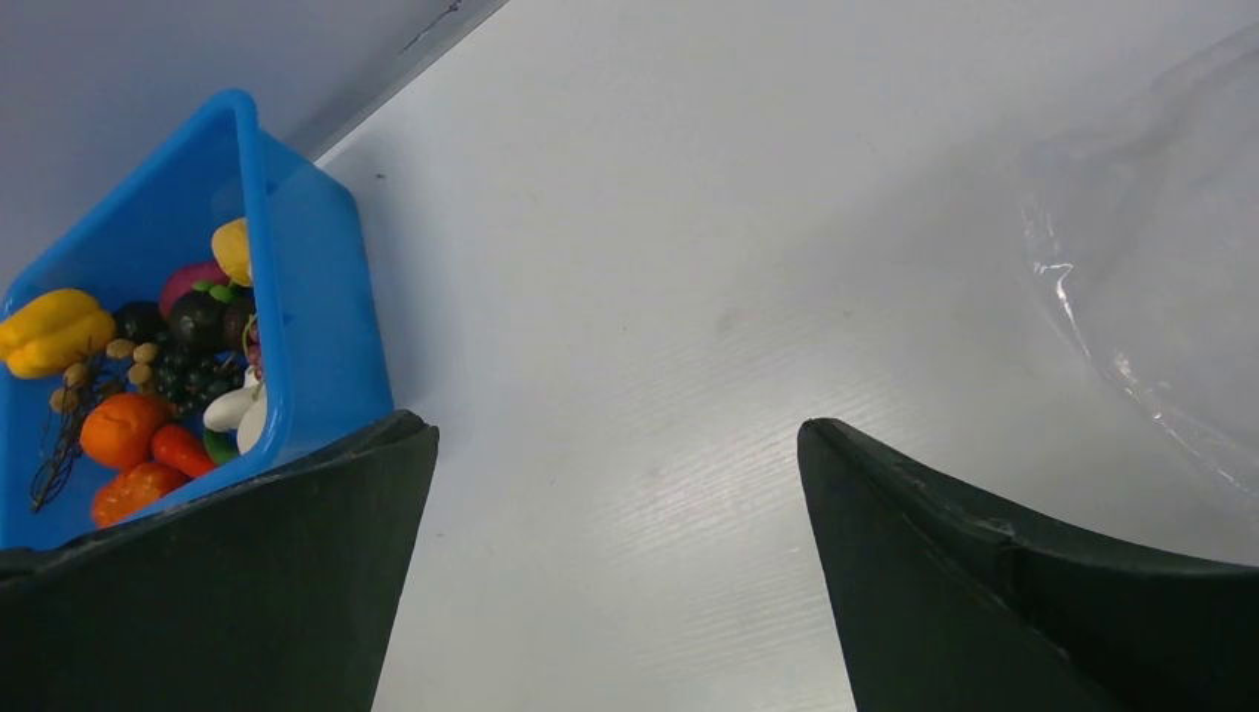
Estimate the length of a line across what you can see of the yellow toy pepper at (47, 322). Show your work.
Real size ≈ 6.7 cm
Edges: (35, 300), (70, 364)
Size in pixels = √((70 - 35)² + (364 - 300)²) = 73 px
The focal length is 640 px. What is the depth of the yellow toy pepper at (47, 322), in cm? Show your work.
Depth = focal length × real size / size in pixels = 640 × 6.7 / 73 = 58.7 cm
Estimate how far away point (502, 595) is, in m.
0.444
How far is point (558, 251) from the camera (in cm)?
47.4
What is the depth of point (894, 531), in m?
0.097
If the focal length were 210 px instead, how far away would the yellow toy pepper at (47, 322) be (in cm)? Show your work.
Depth = focal length × real size / size in pixels = 210 × 6.7 / 73 = 19.3 cm
